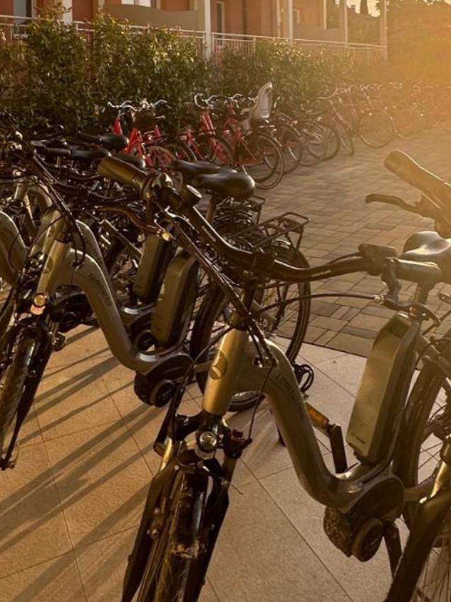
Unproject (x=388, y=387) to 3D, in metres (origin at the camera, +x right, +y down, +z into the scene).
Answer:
(0.33, 0.17, 1.53)

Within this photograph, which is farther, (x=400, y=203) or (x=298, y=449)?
(x=400, y=203)

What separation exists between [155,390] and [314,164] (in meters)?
10.4

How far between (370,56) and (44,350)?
2181cm

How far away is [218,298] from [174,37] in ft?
31.9

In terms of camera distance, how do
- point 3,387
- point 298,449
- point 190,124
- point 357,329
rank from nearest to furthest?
point 298,449
point 3,387
point 357,329
point 190,124

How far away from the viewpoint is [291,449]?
4.64ft

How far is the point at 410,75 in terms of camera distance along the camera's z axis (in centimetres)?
2196

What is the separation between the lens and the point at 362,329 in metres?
4.81

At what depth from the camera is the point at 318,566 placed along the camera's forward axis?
7.56ft

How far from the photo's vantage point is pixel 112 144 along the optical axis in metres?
3.17

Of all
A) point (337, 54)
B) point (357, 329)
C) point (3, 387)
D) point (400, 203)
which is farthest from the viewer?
point (337, 54)

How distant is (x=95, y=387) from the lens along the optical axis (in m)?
3.86

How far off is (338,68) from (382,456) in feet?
58.6

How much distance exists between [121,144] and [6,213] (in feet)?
1.74

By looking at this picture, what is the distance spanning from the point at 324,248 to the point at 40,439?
14.1 feet

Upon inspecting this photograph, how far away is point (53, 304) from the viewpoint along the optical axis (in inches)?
94.6

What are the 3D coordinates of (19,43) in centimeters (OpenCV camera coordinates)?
(-230, -282, 966)

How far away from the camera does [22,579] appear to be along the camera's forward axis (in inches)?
87.6

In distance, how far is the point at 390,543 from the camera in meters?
1.77

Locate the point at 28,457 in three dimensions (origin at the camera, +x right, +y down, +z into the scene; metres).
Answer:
(-0.78, 0.62, 3.08)

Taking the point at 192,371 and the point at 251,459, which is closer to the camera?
the point at 192,371

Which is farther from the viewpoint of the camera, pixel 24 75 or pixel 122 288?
pixel 24 75
